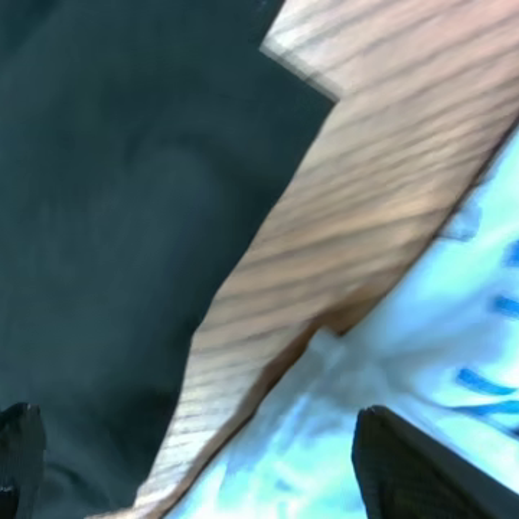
Q: The garment at [505, 351] within 30 centimeters of the fingers' ends? True or false?
A: True.
